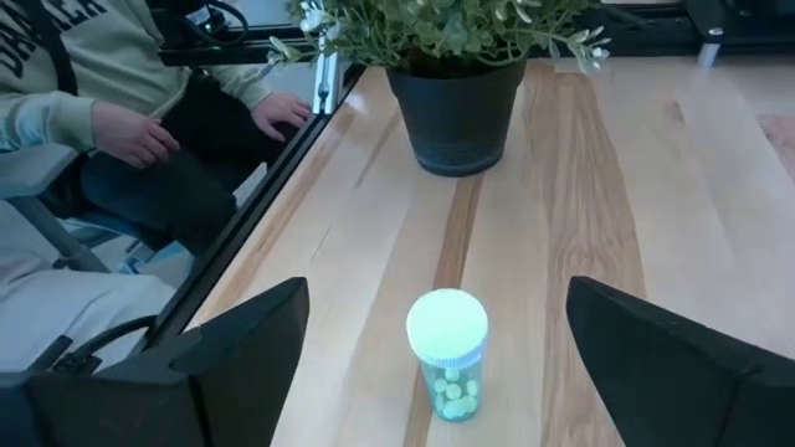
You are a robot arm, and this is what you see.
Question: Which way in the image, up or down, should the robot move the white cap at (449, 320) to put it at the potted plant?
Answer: Up.

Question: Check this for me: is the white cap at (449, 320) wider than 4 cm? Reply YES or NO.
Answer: NO.

